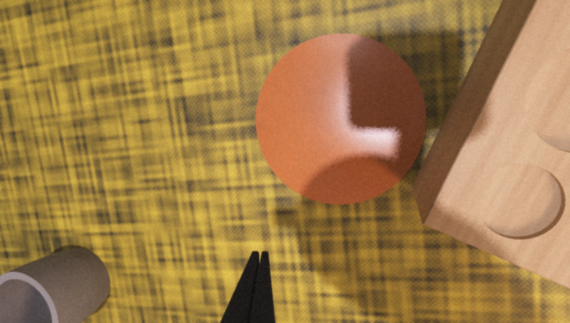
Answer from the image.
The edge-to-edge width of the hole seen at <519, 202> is 30 millimeters.
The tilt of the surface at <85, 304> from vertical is 4°.
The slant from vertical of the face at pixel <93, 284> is 6°.
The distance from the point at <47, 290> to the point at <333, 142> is 204 millimeters.
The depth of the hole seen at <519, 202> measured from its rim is 3 millimeters.
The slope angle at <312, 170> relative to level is 0°.
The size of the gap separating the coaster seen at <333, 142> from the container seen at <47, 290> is 158 millimeters.
